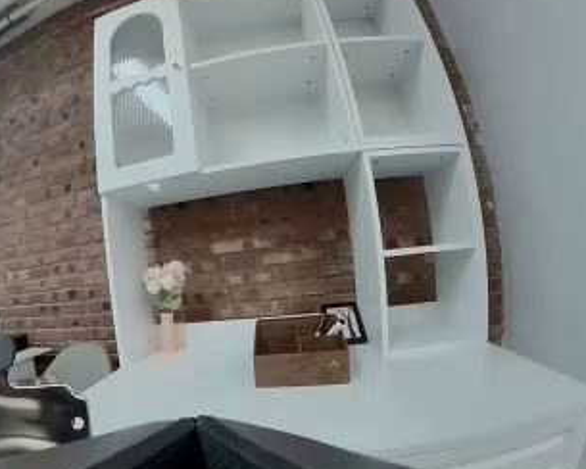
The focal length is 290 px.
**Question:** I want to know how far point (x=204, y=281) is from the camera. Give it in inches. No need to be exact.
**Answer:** roughly 39 inches

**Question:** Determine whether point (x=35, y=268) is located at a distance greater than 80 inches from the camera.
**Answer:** nope

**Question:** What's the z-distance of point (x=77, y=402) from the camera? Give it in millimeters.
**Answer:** roughly 134 millimeters

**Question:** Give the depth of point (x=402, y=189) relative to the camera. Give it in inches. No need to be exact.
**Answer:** roughly 43 inches

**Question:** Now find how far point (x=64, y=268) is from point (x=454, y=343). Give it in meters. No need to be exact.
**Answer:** roughly 1.42 meters

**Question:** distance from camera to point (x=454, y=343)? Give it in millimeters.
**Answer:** roughly 744 millimeters

